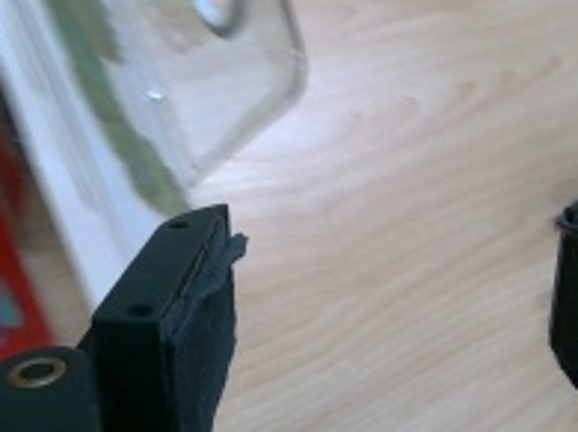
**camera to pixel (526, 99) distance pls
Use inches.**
16.9 inches

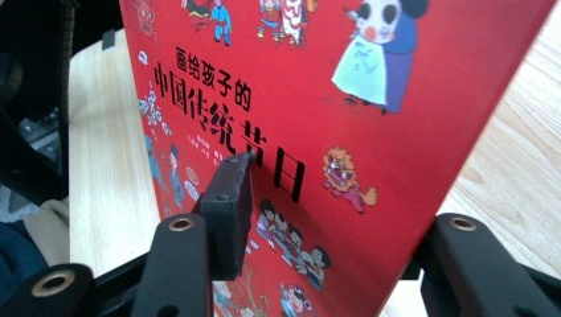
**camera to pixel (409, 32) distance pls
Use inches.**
2.0 inches

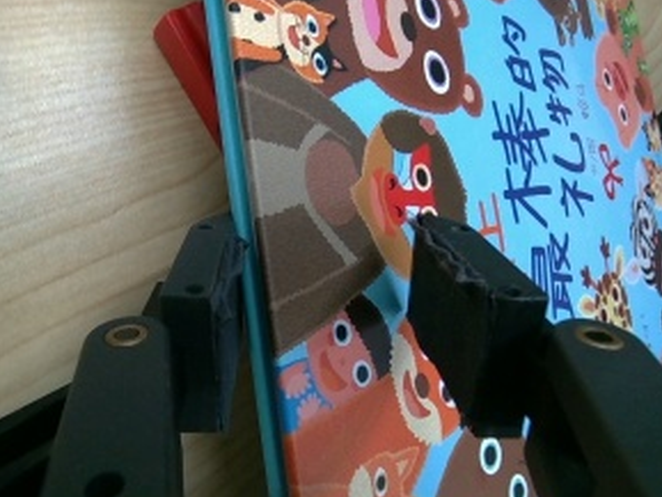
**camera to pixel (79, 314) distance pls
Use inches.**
4.1 inches

